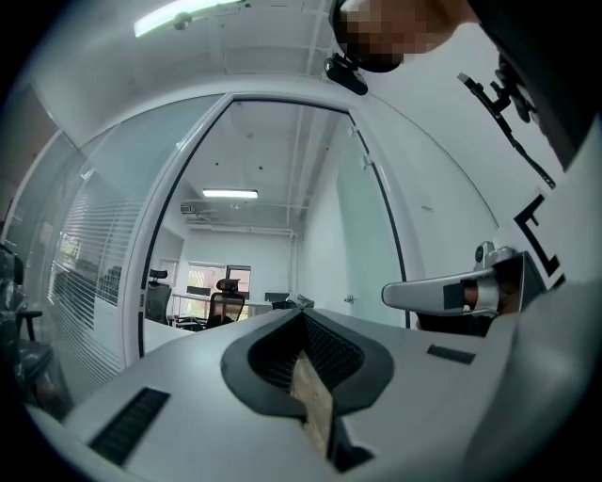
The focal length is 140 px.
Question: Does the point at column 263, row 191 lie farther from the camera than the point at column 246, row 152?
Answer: Yep.

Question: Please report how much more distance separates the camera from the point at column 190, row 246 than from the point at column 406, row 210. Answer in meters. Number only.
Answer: 3.57

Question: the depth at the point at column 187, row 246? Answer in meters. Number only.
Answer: 4.02

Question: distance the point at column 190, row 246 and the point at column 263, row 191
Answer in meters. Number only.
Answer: 3.14

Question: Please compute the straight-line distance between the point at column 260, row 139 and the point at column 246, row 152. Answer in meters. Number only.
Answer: 0.46

